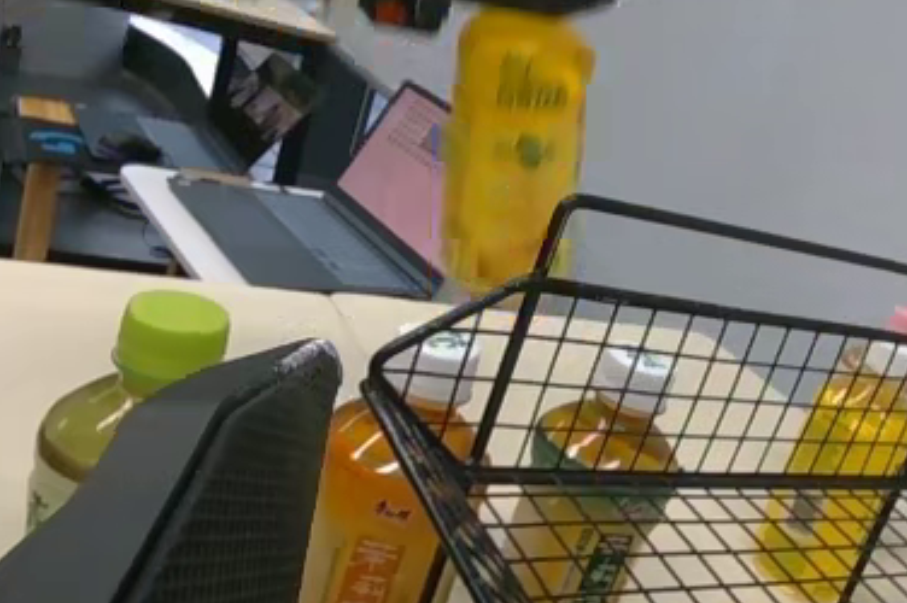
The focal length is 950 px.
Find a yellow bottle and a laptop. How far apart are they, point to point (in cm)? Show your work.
Yellow bottle: at (524, 66), depth ≈ 38.0 cm
Laptop: at (363, 235), depth ≈ 127.6 cm
Gap across the image ≈ 28.4 cm
Depth gap = 127.6 - 38.0 = 89.6 cm
Straight-line distance = √(gap across the image² + depth gap²) = √(28.4² + 89.6²) = 94.0 cm
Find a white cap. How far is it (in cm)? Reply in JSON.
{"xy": [630, 379], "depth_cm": 35.2}
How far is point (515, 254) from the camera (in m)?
0.407
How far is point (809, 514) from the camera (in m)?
0.531
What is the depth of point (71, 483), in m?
0.268
